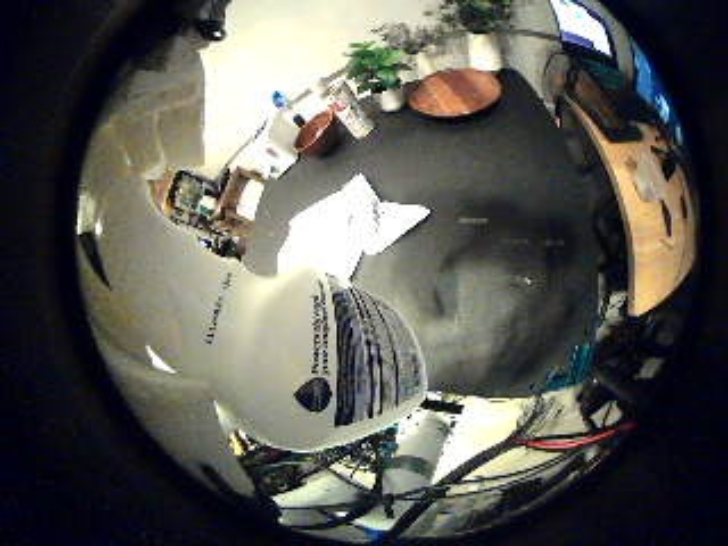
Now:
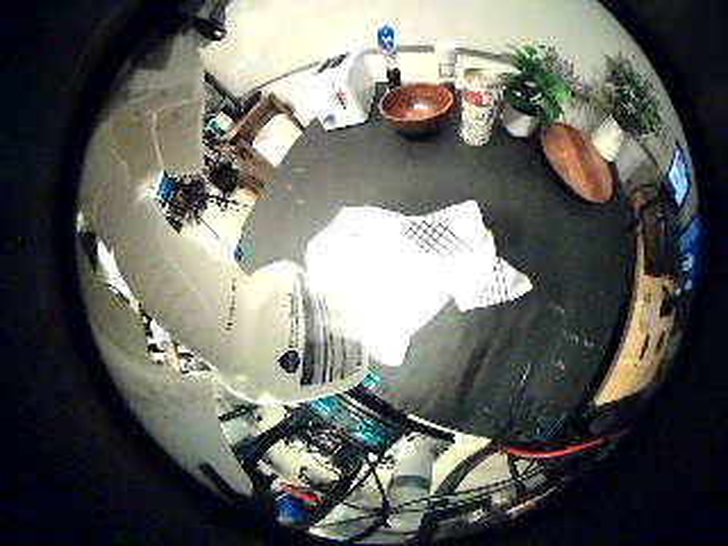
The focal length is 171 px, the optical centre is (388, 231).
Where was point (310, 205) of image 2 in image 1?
[276, 234]
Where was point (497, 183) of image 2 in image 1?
[383, 152]
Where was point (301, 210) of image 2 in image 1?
[272, 239]
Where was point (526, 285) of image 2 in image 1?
[422, 212]
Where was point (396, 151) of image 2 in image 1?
[318, 168]
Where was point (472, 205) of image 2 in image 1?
[359, 177]
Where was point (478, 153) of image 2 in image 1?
[368, 140]
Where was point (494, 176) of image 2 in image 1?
[381, 149]
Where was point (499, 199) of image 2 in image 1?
[386, 162]
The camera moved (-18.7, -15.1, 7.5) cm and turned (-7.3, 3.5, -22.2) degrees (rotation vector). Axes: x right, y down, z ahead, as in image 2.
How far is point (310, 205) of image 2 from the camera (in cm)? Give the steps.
Match in image 1: (276, 234)
Lens distortion: too large to triangulate
Estimated depth ≈ 43.7 cm
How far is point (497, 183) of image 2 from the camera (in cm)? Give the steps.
Match in image 1: (383, 152)
Lens distortion: too large to triangulate
Estimated depth ≈ 33.3 cm
